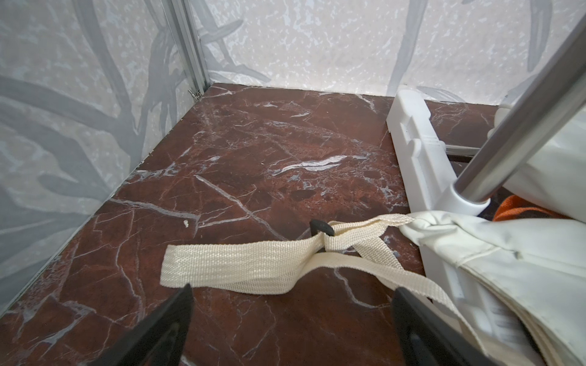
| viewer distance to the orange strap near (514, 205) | 6in. |
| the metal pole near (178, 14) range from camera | 13in. |
